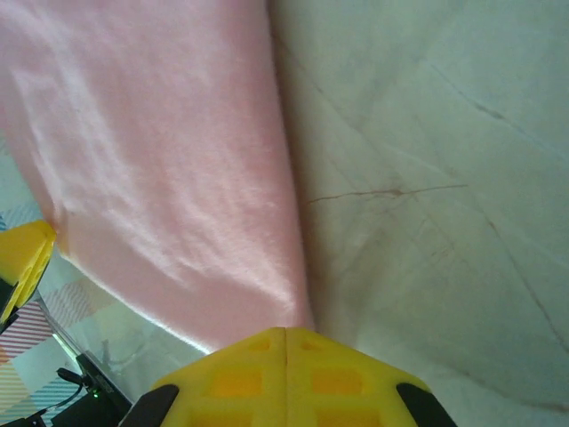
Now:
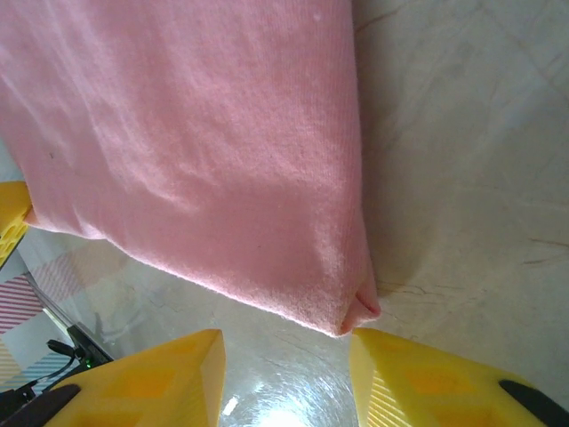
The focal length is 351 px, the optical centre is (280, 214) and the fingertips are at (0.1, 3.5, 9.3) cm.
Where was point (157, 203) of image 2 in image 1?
[163, 278]
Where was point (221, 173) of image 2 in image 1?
[211, 271]
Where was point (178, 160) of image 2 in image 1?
[178, 255]
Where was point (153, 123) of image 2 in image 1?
[159, 226]
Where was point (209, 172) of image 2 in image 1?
[201, 267]
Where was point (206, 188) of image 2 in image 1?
[200, 278]
